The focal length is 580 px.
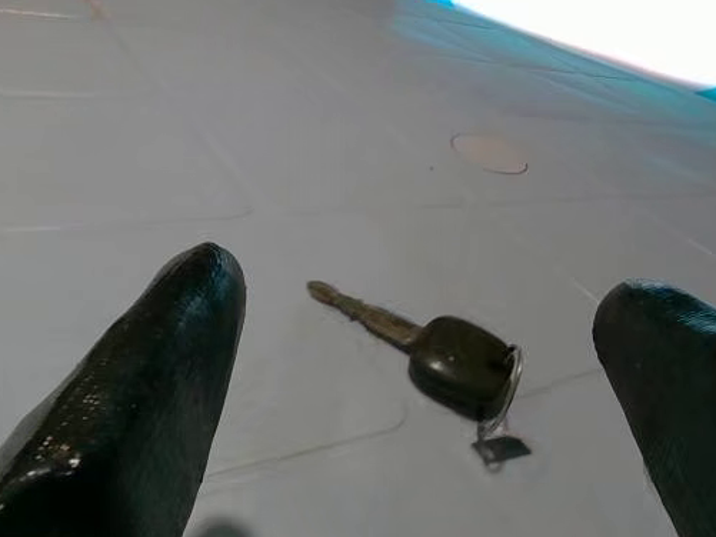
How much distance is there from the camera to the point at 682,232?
12.94 inches

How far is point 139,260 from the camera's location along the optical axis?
191 mm

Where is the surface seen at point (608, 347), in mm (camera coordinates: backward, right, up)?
(-98, 43, -14)

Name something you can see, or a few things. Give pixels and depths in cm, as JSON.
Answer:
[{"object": "single black-headed key", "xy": [433, 347], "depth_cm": 18.6}]

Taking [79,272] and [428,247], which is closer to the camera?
[79,272]

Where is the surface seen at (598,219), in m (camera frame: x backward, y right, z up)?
(-0.310, 0.130, 0.026)

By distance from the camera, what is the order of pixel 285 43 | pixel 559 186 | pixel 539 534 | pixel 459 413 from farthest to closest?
pixel 285 43, pixel 559 186, pixel 459 413, pixel 539 534

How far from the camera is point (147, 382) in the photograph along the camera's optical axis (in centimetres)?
6.5

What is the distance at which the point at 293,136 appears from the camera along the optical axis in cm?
28.8

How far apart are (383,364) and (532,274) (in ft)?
0.316

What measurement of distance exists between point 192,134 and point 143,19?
0.143 metres

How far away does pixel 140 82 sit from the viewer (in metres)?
0.289

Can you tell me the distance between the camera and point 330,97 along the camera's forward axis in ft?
1.110

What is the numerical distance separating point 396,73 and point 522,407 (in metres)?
0.288

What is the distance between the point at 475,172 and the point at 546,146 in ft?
0.295

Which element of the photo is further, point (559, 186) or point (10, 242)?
point (559, 186)

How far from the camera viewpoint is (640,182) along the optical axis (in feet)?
1.226

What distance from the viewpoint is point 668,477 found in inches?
3.13
